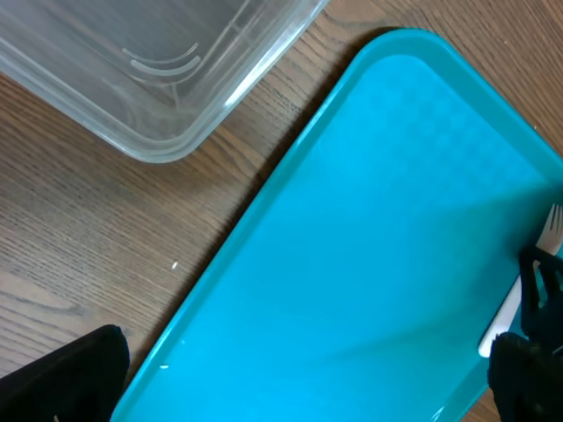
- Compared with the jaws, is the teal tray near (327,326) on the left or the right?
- Compared with the jaws, the teal tray near (327,326) is off to the right.
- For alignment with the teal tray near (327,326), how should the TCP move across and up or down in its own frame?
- The sideways and vertical offset from the gripper's axis to the teal tray near (327,326) is 16 millimetres to the right and 156 millimetres down.
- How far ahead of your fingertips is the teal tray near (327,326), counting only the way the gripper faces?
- The remaining forward travel before the fingers are even with the teal tray near (327,326) is 175 millimetres.
